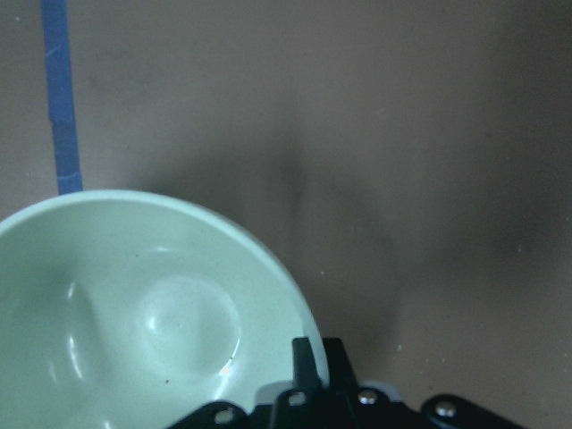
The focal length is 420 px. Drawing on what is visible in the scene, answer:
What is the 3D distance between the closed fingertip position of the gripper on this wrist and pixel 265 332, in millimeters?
28

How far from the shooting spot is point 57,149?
0.567 feet

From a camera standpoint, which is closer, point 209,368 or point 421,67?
point 421,67

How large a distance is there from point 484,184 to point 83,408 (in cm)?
19.6

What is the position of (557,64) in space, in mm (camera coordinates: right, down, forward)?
(103, -57, 158)

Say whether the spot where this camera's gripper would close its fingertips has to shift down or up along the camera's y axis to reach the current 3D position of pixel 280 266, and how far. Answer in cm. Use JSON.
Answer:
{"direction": "up", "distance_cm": 3.9}

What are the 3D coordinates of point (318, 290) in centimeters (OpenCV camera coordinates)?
(1.3, 3.4, 18.2)

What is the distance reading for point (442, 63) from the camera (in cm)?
16.0

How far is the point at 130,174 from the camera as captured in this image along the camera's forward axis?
0.571ft

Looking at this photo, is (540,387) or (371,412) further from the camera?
(540,387)

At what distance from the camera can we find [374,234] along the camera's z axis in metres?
0.176

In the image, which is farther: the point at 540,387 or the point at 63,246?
the point at 540,387

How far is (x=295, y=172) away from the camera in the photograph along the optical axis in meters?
0.171

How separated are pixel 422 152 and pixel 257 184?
6.8cm

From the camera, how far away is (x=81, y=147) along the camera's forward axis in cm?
17.2

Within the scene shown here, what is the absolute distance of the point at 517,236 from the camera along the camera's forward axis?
0.570ft

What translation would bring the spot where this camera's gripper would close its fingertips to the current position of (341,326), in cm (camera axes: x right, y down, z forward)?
(1.2, -0.8, 2.5)

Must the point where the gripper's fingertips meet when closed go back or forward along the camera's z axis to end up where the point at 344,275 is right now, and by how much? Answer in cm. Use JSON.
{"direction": "forward", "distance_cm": 2.0}

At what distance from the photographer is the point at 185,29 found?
0.161m

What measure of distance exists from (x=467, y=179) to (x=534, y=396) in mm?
108

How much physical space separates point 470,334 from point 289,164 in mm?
110

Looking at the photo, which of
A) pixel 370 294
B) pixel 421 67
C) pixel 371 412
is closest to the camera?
pixel 371 412

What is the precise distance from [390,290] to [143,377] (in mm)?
118

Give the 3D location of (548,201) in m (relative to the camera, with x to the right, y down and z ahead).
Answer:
(0.107, -0.005, 0.170)

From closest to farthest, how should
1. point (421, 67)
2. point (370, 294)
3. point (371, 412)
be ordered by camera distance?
point (371, 412) < point (421, 67) < point (370, 294)

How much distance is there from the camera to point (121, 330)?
0.187 metres

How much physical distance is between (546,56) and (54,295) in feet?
0.718
